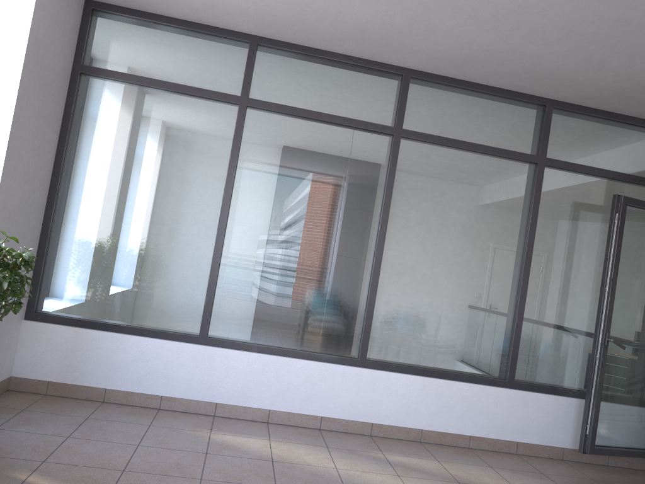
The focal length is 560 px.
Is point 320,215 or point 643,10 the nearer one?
point 643,10

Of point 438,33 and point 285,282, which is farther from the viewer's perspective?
point 285,282

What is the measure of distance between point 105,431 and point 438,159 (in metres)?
3.11

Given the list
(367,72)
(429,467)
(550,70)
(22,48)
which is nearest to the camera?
(22,48)

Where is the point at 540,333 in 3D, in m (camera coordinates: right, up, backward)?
(1.78, -0.75, -4.57)

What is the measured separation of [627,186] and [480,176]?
131cm

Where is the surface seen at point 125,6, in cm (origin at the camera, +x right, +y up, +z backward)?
(-148, 176, -418)

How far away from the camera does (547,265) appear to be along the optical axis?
4601mm

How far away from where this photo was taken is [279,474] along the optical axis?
321cm

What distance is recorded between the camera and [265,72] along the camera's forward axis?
14.2 feet

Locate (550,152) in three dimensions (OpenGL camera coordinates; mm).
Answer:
(1890, 740, -4637)

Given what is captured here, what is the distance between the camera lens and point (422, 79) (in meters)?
4.49

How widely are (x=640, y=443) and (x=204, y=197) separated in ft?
12.9

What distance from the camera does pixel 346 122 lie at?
173 inches

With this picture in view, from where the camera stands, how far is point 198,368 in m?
4.14

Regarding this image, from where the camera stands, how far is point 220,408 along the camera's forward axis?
4.15 meters

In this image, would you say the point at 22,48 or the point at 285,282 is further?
the point at 285,282

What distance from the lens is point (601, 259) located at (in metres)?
4.67

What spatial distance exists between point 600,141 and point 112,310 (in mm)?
4160

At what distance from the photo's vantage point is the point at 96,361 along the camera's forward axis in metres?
4.04

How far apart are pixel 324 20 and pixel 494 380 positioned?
3036 mm

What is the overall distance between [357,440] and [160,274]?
1.91m

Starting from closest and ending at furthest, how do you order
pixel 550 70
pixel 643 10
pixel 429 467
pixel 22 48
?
pixel 643 10
pixel 22 48
pixel 429 467
pixel 550 70
